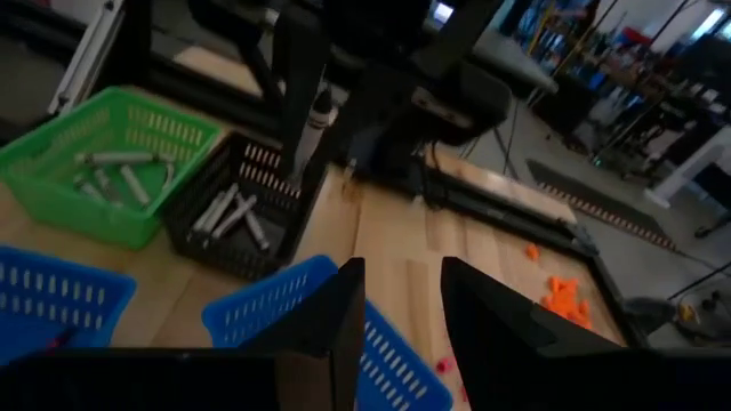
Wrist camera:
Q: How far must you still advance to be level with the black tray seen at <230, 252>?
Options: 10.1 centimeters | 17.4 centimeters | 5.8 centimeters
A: 17.4 centimeters
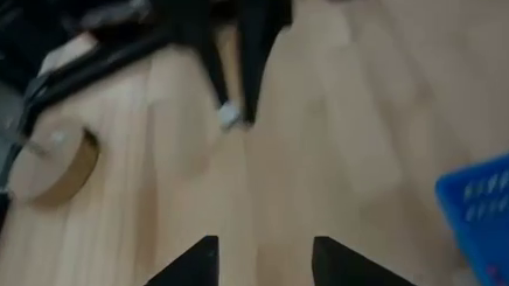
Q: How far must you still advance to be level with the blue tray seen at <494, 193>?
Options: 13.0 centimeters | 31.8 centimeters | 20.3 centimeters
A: 13.0 centimeters
